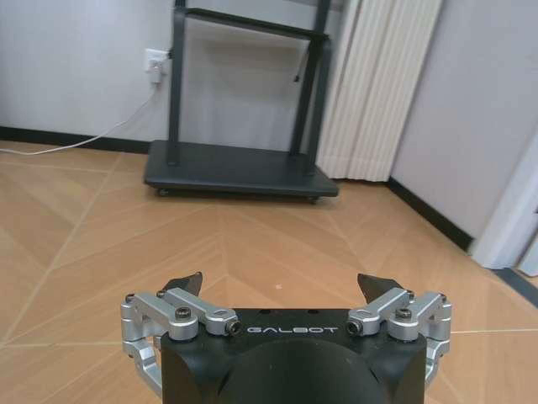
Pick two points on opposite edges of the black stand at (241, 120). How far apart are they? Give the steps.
Real size ≈ 55.4 cm
Opposite edges: (241, 17), (241, 192)
Size in pixels = 192 - 17 = 175 px
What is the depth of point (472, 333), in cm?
76.3
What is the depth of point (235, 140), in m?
1.510
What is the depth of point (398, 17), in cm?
125.3
